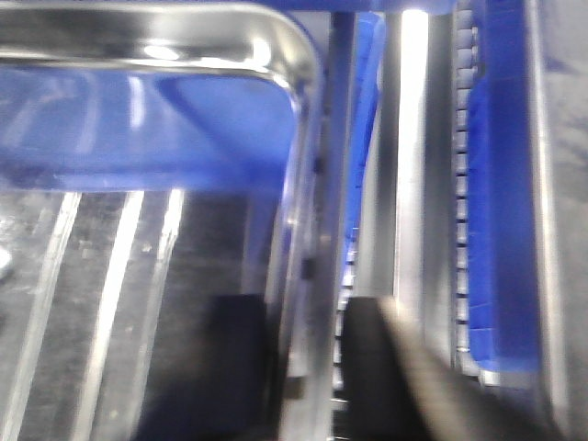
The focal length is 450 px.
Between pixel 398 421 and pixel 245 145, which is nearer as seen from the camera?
pixel 398 421

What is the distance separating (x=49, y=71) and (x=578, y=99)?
0.211 metres

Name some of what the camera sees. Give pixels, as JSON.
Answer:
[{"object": "roller track", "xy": [463, 183]}]

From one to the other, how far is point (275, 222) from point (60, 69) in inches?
4.32

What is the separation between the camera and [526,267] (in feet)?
0.548

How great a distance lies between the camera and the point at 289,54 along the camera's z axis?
167 mm

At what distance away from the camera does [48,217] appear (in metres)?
0.211

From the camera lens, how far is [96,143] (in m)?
0.207

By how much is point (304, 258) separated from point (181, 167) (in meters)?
0.099

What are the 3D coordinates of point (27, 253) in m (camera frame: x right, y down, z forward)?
(-0.121, 0.022, 0.210)

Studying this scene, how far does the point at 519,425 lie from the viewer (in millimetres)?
66

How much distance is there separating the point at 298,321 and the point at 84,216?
0.133 meters

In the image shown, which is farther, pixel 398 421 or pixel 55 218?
pixel 55 218

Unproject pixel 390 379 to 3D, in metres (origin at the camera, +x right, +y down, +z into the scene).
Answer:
(0.018, 0.032, 0.085)

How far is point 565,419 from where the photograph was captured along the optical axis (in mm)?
139

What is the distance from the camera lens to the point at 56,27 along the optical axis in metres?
0.176

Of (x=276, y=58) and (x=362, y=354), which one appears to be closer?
(x=362, y=354)

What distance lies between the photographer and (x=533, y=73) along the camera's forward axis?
7.71 inches
